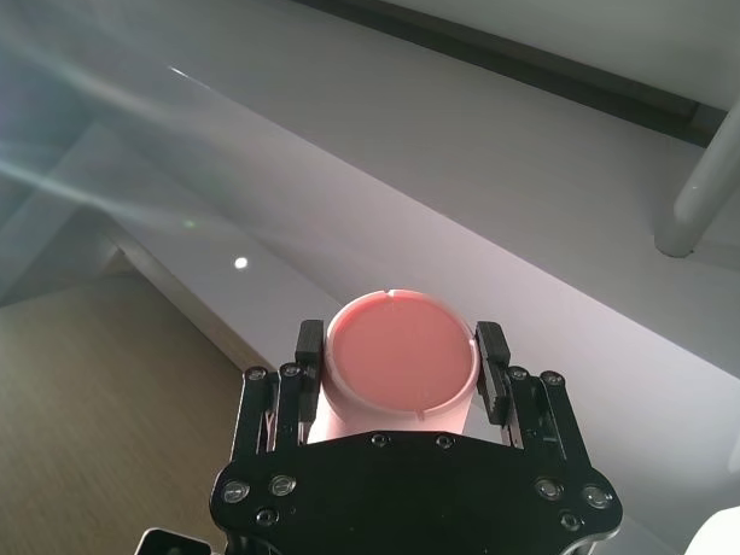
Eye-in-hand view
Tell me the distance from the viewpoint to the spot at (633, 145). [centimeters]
77.0 centimeters.
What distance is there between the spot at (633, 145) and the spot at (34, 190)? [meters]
1.867 meters.
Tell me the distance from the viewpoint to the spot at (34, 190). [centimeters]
167.9 centimeters.
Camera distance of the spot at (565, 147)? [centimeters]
77.7 centimeters.
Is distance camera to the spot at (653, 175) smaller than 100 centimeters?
Yes.
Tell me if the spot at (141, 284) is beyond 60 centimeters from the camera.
Yes.
